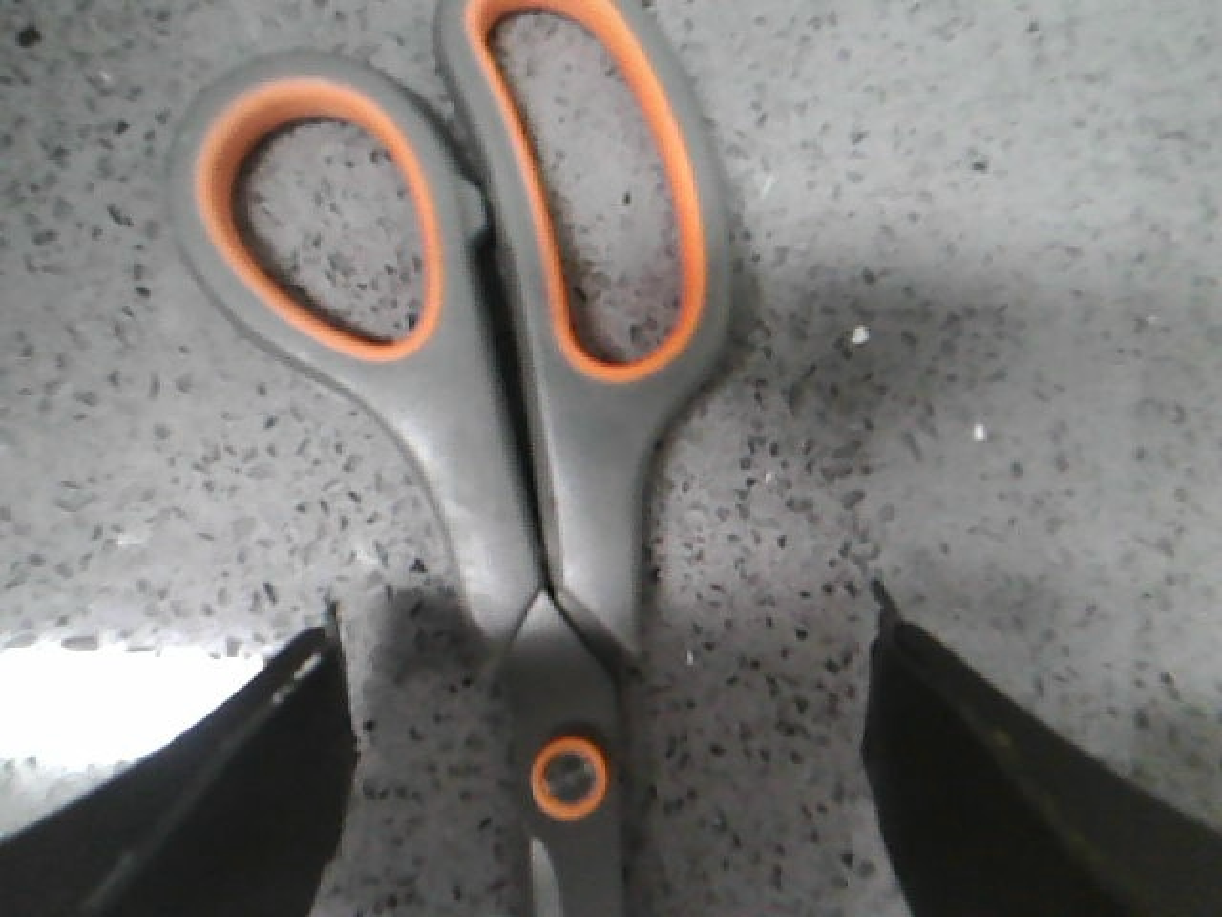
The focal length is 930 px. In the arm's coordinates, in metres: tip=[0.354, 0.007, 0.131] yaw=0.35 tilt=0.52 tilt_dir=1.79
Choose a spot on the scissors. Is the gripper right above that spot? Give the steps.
Scissors: at (554, 600)
Spot straight below the gripper: (614, 679)
Offset right in the picture ≈ -0.009 m
Offset up in the picture ≈ 0.012 m
Picture right, in the arm's axes = (cos(yaw), sin(yaw)) = (cos(0.35), sin(0.35)) = (0.939, 0.343)
Picture up, in the arm's axes = (-sin(yaw), cos(yaw)) = (-0.343, 0.939)
Move = offset right × picture right + offset up × picture up = -0.009 × (0.939, 0.343) + 0.012 × (-0.343, 0.939) = (-0.013, 0.008) m
Goal = tip + move = (0.354, 0.007) + (-0.013, 0.008) = (0.341, 0.015) m
Distance to move = √((-0.013)² + 0.008²) = 0.015 m
Lined up (within 0.02 m)? 0.015 < 0.02, so yes
